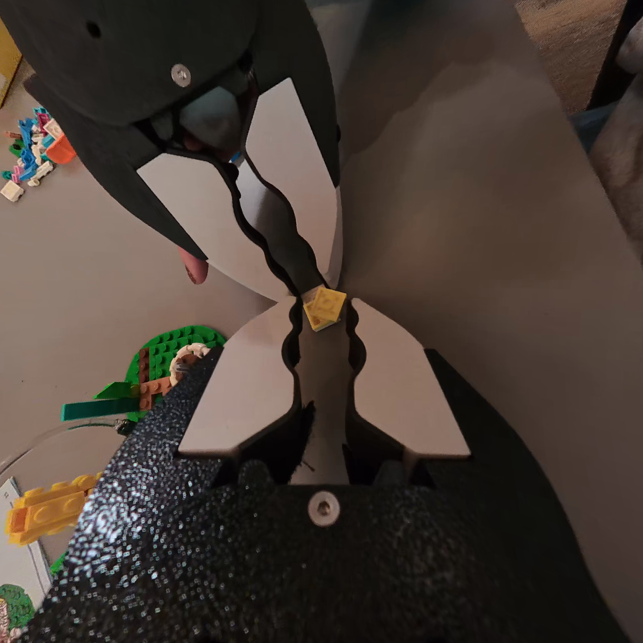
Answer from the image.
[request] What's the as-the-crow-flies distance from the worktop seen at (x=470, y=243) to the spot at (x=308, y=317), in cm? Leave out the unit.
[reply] 9.6
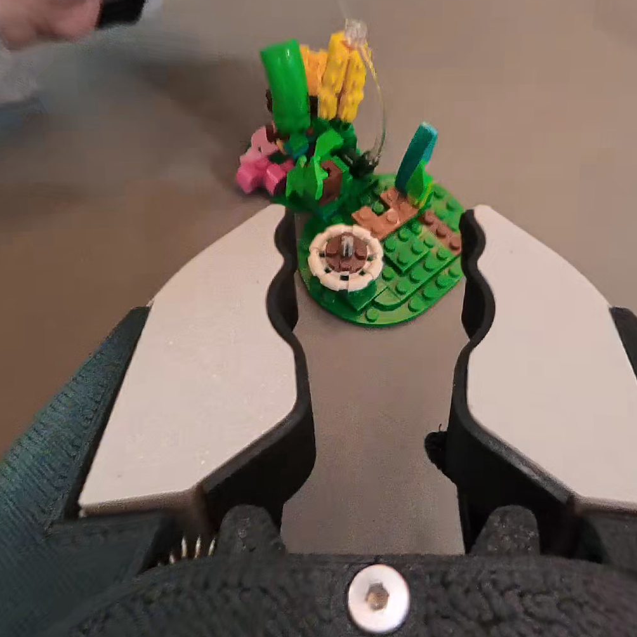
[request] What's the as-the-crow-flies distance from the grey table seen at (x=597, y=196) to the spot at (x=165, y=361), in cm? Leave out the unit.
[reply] 22.2
